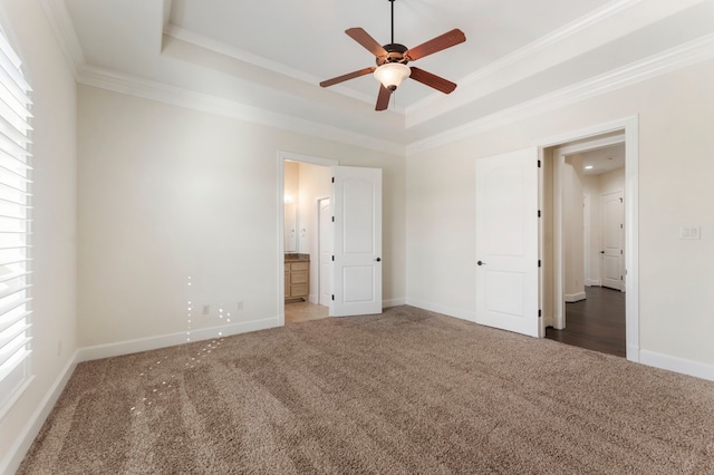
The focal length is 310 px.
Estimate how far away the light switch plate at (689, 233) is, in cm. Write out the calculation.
Endpoints: (679, 232), (700, 232)
Real size ≈ 19.1 cm
Size in the image = 700 − 679 = 21 px
Depth = focal length × real size / size in the image = 310 × 19.1 / 21 = 282.0 cm
